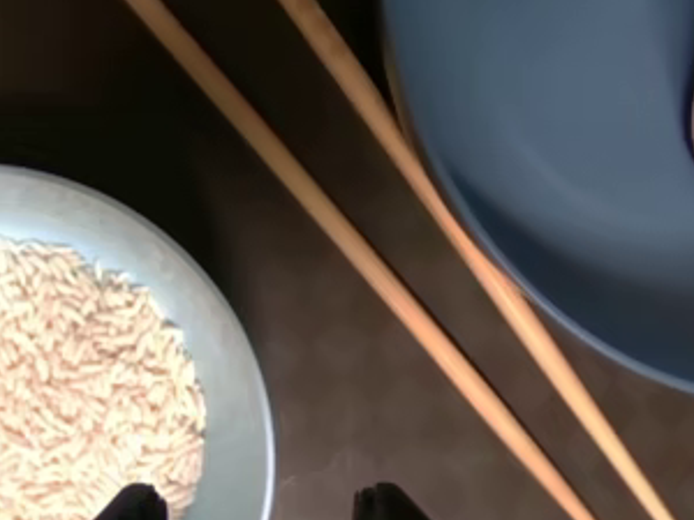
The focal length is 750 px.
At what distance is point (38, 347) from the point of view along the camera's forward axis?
0.16m

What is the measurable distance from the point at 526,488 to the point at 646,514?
0.126ft

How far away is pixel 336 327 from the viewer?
0.655ft

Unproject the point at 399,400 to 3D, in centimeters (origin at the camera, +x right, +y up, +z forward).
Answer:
(1.3, -3.8, 20.5)

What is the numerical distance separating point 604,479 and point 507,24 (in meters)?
0.13

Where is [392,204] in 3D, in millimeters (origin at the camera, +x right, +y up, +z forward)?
(11, 15, 202)

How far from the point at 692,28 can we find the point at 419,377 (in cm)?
12.6

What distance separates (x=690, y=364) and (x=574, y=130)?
0.07 metres

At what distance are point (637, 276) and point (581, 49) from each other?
2.52 inches

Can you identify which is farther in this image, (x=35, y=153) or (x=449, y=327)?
(x=449, y=327)

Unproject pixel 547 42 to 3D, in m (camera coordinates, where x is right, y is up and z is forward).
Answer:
(0.054, 0.059, 0.213)

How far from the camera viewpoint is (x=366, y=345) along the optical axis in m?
0.20

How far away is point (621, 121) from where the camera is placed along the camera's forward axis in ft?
0.72

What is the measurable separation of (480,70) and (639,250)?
6.7cm

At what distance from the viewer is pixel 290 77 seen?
0.635 ft

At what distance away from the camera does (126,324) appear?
6.52 inches

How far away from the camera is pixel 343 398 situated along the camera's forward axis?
20.1 centimetres

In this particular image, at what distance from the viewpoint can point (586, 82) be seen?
8.51 inches

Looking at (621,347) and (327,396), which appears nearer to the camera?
(621,347)

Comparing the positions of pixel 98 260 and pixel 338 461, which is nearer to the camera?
pixel 98 260

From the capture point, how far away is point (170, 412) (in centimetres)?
16.7
